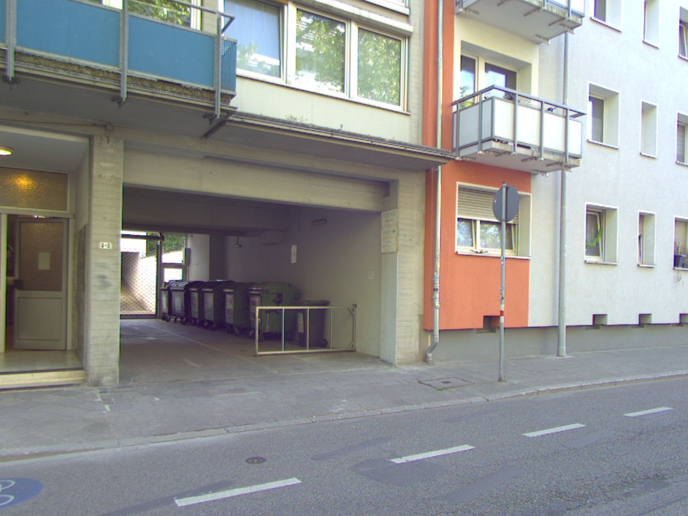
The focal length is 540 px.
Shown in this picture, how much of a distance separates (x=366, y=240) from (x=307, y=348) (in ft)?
8.23

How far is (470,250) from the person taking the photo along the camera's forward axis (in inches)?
427

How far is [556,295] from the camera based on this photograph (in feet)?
39.1

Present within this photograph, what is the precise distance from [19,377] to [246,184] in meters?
4.36

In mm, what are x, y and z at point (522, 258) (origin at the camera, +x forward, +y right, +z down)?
(11614, 3828, 18)

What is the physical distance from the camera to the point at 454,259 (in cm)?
1061

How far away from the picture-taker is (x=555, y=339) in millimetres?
11855

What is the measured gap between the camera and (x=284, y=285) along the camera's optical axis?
525 inches

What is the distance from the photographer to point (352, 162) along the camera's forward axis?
9701 mm

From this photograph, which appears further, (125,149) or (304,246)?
(304,246)

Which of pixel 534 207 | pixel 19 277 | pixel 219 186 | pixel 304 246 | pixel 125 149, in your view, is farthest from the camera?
pixel 304 246

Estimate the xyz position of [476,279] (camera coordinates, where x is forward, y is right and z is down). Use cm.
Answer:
(1091, 269, 42)

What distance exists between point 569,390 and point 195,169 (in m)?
6.78

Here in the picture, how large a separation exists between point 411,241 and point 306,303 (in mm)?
2533

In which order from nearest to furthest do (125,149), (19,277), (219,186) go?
(125,149) → (219,186) → (19,277)

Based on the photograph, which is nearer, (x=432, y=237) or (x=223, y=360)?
(x=223, y=360)

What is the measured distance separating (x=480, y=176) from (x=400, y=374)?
4391 mm

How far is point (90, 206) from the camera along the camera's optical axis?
7399mm

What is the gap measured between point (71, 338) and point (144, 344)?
186 centimetres

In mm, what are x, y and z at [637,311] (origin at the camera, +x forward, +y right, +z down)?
(14252, 7769, 1361)

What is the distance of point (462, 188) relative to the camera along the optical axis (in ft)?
36.7

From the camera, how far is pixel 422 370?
9209mm

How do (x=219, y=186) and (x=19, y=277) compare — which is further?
(x=19, y=277)
